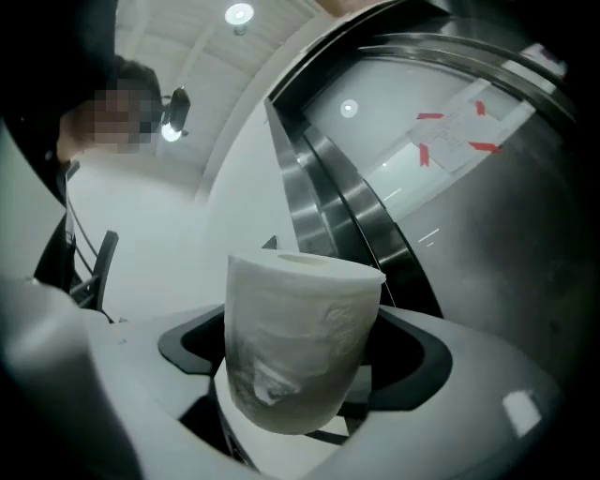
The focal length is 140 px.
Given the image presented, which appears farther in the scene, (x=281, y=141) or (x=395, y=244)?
(x=281, y=141)

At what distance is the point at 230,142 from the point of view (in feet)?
9.555

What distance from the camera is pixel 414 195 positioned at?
0.329 meters

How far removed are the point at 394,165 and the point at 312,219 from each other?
36.4 centimetres

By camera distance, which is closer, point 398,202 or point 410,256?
point 410,256

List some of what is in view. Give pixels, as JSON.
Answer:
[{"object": "roll", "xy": [300, 327]}]

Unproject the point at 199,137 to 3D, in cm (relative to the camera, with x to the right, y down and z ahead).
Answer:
(-276.5, -280.0, 289.5)

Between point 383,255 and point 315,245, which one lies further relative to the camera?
point 383,255

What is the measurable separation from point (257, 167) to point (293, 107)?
713 mm

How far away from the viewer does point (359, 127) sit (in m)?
0.515

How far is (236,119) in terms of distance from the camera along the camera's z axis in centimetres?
256.8

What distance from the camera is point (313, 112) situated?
825mm

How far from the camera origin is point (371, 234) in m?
0.398

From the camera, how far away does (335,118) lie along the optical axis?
64.5 centimetres

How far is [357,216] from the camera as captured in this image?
0.445m

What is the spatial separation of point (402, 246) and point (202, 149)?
4966 millimetres

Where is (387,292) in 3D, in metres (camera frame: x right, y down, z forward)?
(0.234, 0.141, 0.332)

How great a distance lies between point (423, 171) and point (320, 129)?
2.140ft
